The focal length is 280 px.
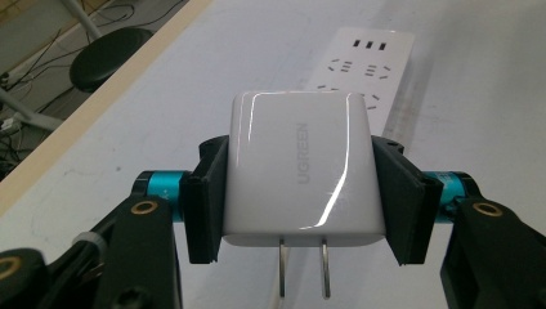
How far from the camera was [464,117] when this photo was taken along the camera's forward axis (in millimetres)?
267

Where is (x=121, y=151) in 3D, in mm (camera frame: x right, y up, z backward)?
(-178, 4, -327)

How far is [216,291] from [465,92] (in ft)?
0.994

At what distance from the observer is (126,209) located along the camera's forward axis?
0.068m

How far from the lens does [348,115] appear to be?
10.1 centimetres

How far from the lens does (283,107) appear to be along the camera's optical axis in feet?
0.336

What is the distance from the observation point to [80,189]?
1.000 ft

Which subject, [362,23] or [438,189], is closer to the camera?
[438,189]

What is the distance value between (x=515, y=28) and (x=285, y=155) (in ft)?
1.275

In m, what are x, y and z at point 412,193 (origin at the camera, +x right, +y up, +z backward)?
(0.036, -0.010, -0.072)

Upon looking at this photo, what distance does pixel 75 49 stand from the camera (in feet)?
6.331

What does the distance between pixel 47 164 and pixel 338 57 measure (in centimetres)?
38.2

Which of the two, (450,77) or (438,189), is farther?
(450,77)

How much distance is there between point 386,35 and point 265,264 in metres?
0.274

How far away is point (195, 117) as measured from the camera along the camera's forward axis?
1.100 feet

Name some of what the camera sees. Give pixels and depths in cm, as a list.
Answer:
- strip (359, 63): 29.4 cm
- white UGREEN charger (299, 170): 9.1 cm

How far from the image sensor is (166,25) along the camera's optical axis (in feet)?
1.678
